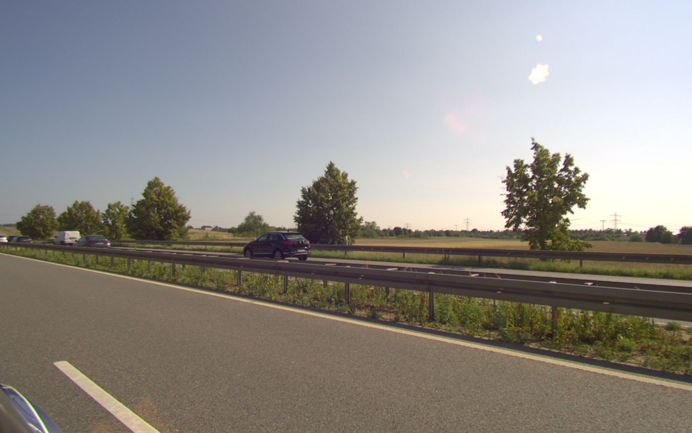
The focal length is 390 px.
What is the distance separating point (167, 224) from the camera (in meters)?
48.9

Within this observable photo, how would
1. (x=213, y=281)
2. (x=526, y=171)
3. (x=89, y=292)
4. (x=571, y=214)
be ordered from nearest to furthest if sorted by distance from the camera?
(x=89, y=292) → (x=213, y=281) → (x=571, y=214) → (x=526, y=171)

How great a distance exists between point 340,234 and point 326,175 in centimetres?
507

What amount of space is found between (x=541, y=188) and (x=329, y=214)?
14.3 meters

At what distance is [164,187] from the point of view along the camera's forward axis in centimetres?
4918

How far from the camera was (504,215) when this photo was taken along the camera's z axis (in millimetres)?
20232

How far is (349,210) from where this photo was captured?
105ft

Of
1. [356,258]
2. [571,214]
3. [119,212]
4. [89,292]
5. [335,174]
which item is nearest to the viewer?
[89,292]

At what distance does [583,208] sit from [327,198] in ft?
53.4

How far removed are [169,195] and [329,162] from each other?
2616 cm

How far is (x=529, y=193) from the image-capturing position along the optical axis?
58.3 ft

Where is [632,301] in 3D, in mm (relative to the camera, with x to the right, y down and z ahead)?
(3445, 995, 4687)

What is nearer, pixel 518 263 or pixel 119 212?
pixel 518 263

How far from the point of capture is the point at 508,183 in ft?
67.4

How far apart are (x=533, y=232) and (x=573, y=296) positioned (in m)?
16.9

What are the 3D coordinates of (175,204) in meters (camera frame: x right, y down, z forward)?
(-21.51, -1.46, 50.14)

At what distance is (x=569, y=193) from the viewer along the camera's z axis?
732 inches

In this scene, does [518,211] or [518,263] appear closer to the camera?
[518,263]

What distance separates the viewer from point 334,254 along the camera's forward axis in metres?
18.3

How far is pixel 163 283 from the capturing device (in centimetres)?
1133

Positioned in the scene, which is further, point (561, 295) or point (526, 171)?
point (526, 171)

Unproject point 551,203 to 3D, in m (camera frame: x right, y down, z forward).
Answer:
(10.22, -0.65, 19.46)

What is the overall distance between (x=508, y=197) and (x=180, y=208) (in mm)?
39729
